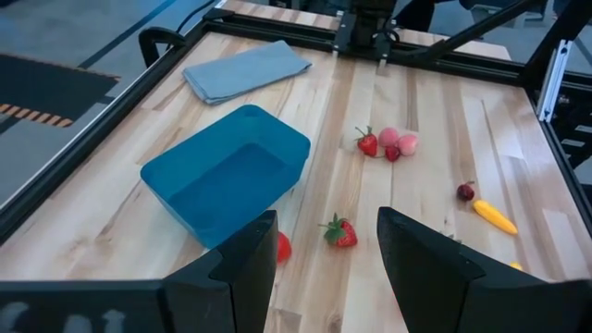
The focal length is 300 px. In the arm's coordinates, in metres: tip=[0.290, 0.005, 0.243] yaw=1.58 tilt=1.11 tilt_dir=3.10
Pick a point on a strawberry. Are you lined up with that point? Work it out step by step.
Strawberry: pixel (339, 235)
Going straight down, the gripper lands: below the image
Gap right in the image ≈ 0.058 m
Gap up in the image ≈ 0.129 m
Image right, in the arm's axes = (cos(yaw), sin(yaw)) = (cos(1.58), sin(1.58)) = (-0.009, 1.000)
Image up, in the arm's axes = (-sin(yaw), cos(yaw)) = (-1.000, -0.009)
Move = gap right × image right + gap up × image up = 0.058 × (-0.009, 1.000) + 0.129 × (-1.000, -0.009) = (-0.130, 0.057) m
Target = tip + move = (0.290, 0.005) + (-0.130, 0.057) = (0.160, 0.062) m
Length of the move = √((-0.130)² + 0.057²) = 0.142 m
Lined up (within 0.02 m)? 0.142 ≥ 0.02, so no
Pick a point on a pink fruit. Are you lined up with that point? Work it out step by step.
Pink fruit: pixel (389, 135)
Going straight down, the gripper lands: below the image
Gap right in the image ≈ 0.154 m
Gap up in the image ≈ 0.311 m
Image right, in the arm's axes = (cos(yaw), sin(yaw)) = (cos(1.58), sin(1.58)) = (-0.009, 1.000)
Image up, in the arm's axes = (-sin(yaw), cos(yaw)) = (-1.000, -0.009)
Move = gap right × image right + gap up × image up = 0.154 × (-0.009, 1.000) + 0.311 × (-1.000, -0.009) = (-0.312, 0.151) m
Target = tip + move = (0.290, 0.005) + (-0.312, 0.151) = (-0.022, 0.156) m
Length of the move = √((-0.312)² + 0.151²) = 0.347 m
Lined up (within 0.02 m)? 0.347 ≥ 0.02, so no
